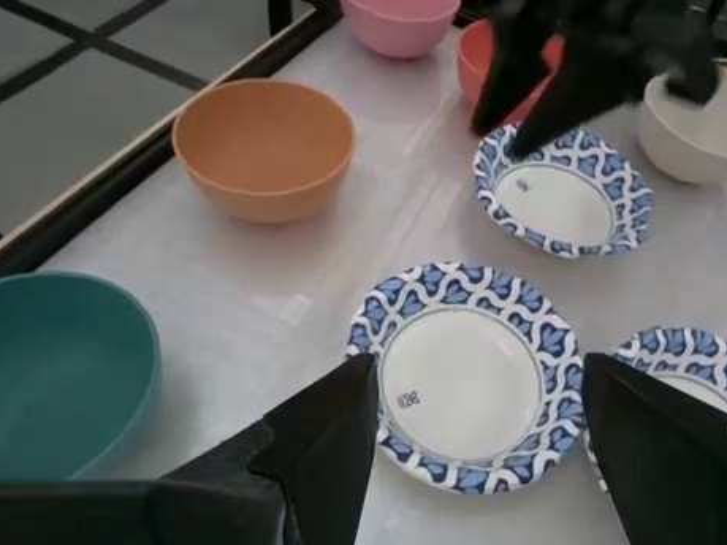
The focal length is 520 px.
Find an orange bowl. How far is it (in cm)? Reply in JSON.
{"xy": [263, 132], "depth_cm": 50.3}
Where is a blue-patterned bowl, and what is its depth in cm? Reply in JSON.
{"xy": [566, 198], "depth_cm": 56.8}
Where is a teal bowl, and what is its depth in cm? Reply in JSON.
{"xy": [38, 343], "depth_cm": 34.9}
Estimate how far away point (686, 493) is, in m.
0.070
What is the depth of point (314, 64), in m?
0.639
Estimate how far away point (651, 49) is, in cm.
27.7
